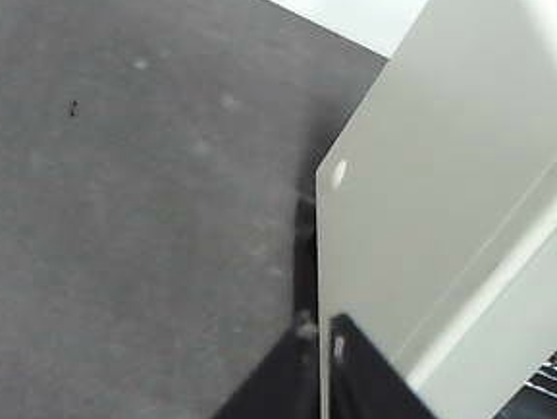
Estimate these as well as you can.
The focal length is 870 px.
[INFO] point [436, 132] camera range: 36.5 centimeters
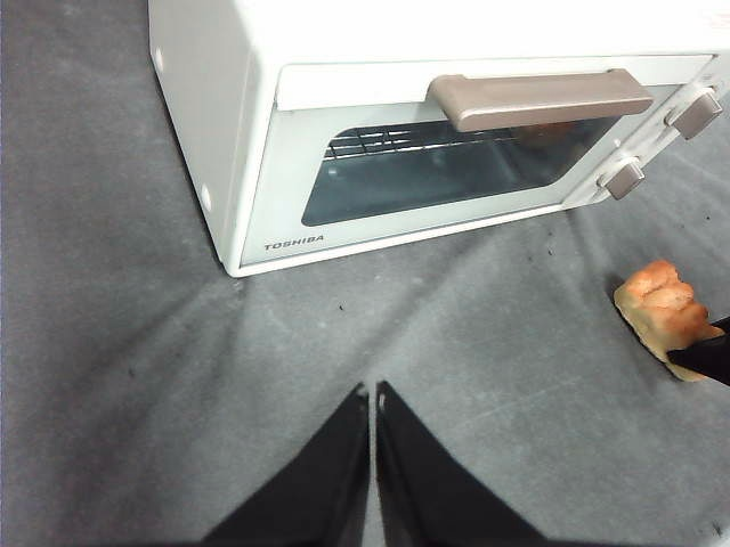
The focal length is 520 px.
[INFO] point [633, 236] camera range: 53.9 centimeters
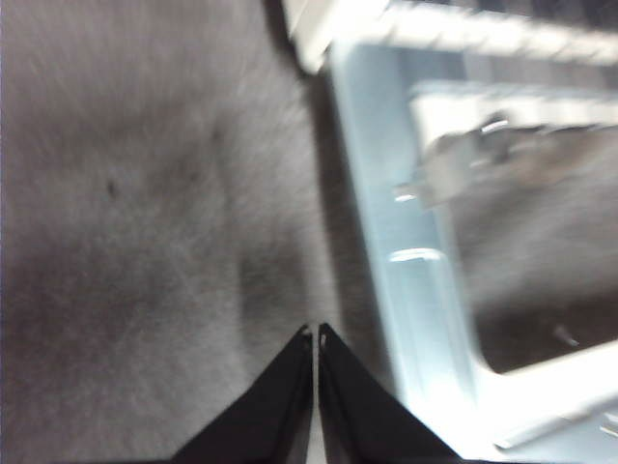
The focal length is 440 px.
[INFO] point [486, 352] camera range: 19.7 centimeters
